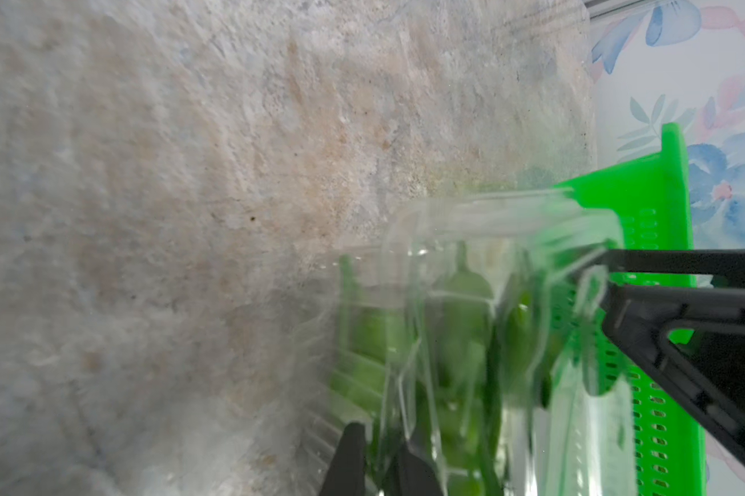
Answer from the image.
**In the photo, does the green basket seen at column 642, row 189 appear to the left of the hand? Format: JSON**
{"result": false}

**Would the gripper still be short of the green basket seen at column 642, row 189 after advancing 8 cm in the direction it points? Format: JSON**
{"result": true}

